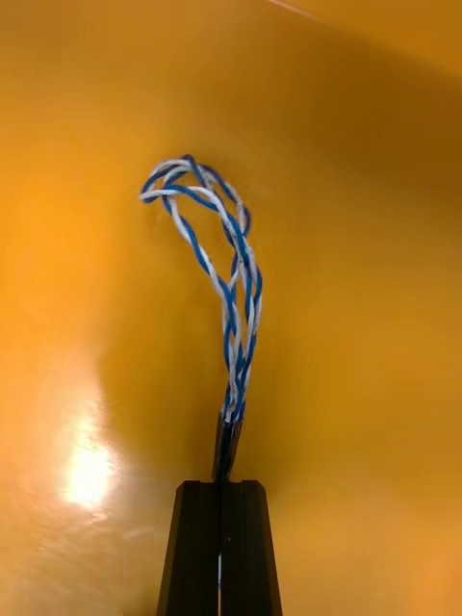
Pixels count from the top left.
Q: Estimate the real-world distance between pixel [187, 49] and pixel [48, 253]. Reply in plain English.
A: That's roughly 2.3 inches.
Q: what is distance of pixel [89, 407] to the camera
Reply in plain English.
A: The camera is 4.1 inches from pixel [89, 407].
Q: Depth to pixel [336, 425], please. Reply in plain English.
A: Estimated at 4.1 inches.
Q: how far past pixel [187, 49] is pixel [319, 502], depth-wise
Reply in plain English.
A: 1.0 inches behind.
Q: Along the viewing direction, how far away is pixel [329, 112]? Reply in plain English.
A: The camera is 3.4 inches from pixel [329, 112].
